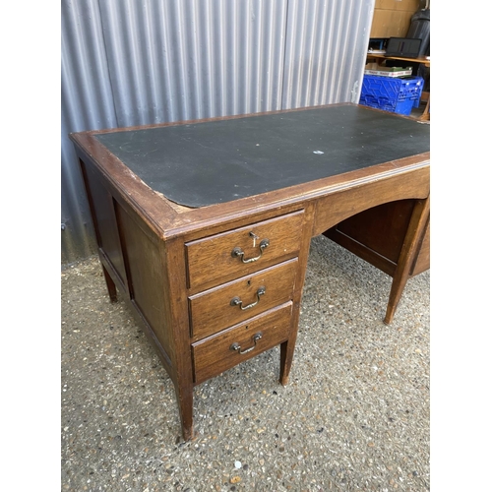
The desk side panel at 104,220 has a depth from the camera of 7 ft.
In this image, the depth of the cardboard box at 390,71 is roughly 16 ft.
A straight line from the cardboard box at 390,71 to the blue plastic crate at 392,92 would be 1 ft long.
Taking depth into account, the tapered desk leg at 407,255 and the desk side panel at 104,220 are 4 ft apart.
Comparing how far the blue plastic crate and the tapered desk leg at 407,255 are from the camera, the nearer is the tapered desk leg.
